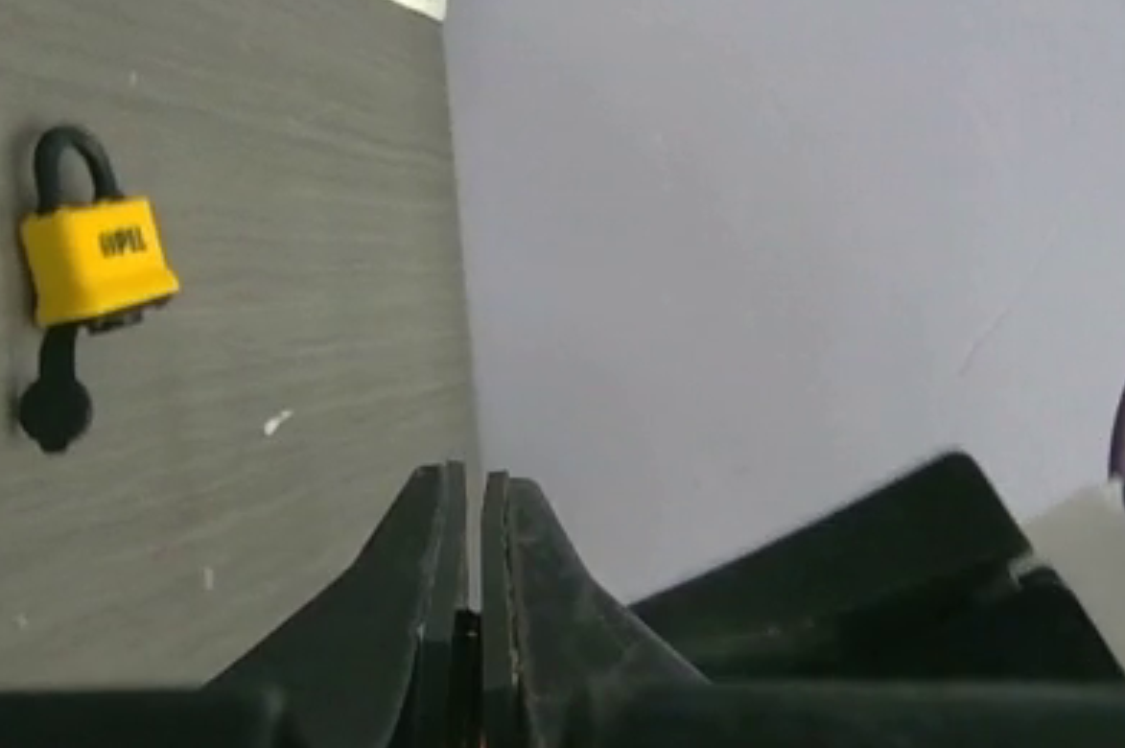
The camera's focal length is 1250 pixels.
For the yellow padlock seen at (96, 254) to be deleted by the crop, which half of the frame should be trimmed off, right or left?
left
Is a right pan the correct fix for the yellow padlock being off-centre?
no
